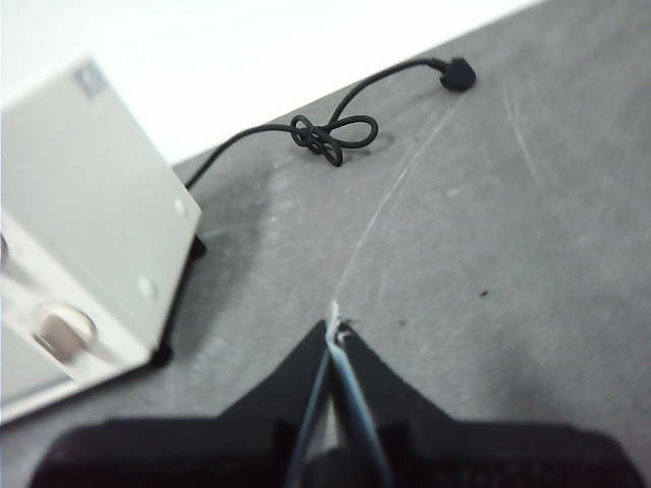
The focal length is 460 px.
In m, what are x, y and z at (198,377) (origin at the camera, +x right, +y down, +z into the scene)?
(-0.095, 0.095, 0.324)

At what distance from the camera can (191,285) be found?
0.427m

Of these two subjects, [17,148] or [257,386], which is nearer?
[257,386]

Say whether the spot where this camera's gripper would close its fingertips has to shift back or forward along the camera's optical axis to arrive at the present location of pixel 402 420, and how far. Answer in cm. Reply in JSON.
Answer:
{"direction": "back", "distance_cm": 5.6}

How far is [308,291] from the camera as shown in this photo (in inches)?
13.64

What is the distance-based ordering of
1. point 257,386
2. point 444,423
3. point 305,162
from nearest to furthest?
point 444,423 → point 257,386 → point 305,162

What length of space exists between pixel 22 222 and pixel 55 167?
0.054 metres

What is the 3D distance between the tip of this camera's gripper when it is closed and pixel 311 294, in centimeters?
21.0

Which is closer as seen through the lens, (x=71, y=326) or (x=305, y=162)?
(x=71, y=326)

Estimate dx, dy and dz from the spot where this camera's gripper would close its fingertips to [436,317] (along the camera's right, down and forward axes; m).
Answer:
(0.062, 0.019, 0.141)

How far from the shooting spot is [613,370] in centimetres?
20.8

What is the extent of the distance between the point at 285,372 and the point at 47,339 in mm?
245

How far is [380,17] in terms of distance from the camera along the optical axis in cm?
64.3

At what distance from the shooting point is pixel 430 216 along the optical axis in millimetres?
354

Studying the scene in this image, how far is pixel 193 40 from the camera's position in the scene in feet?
2.117

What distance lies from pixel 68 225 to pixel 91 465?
0.277 m

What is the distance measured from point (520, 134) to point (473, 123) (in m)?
0.061

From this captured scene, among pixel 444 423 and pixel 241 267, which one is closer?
pixel 444 423

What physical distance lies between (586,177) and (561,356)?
14.6 cm

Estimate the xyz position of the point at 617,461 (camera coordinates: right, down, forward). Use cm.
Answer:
(3.3, 2.6, 5.3)

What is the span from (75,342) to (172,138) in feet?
1.644

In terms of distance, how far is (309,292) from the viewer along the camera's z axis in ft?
1.132

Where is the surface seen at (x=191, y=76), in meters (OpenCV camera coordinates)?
(-0.208, -0.243, 0.674)

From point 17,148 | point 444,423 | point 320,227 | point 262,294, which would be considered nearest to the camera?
point 444,423

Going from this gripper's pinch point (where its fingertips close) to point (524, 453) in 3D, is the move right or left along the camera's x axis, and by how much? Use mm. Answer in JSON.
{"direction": "right", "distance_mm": 22}

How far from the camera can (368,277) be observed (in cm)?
32.9

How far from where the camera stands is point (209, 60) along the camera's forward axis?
663 mm
